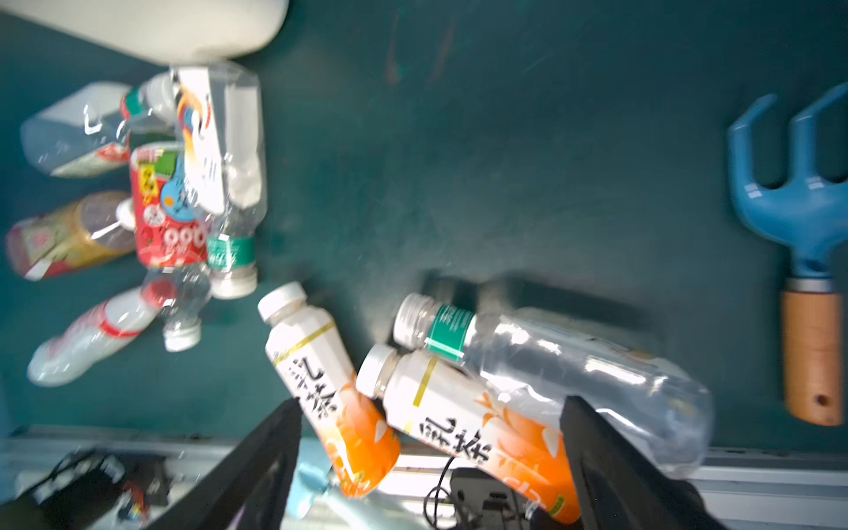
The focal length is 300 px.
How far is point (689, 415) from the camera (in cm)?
16.6
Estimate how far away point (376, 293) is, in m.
0.290
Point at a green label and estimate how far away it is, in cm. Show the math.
Location: (448, 330)
Edges: (432, 326), (464, 337)
Apparent size = sqrt((464 - 432)^2 + (337 - 326)^2) = 34 px
Actual size: about 2.6 cm
Distance from the camera = focal length * actual size / apparent size = 300 * 2.6 / 34 = 22.9 cm
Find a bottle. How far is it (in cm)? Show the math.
Location: (304, 348)
Edges: (274, 289), (379, 482)
Apparent size = sqrt((379 - 274)^2 + (482 - 289)^2) = 220 px
Actual size: about 18.6 cm
Distance from the camera = focal length * actual size / apparent size = 300 * 18.6 / 220 = 25.4 cm
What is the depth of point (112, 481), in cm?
39.9
